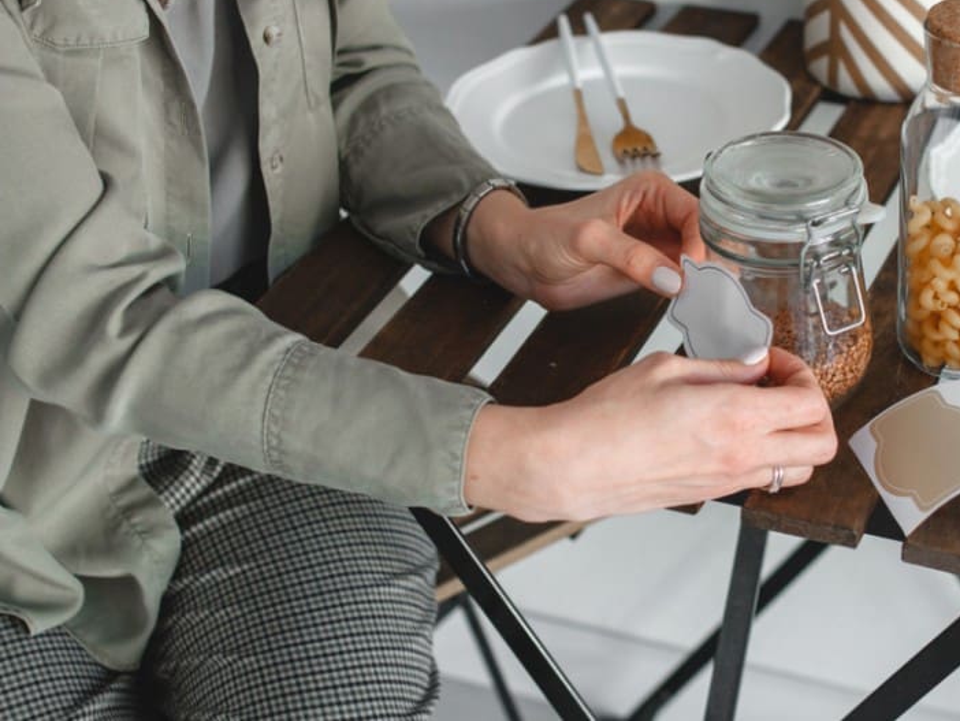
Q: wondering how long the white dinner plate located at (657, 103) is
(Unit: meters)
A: 0.27
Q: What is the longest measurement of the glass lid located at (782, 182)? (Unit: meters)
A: 0.10
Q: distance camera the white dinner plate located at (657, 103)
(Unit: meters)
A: 1.73
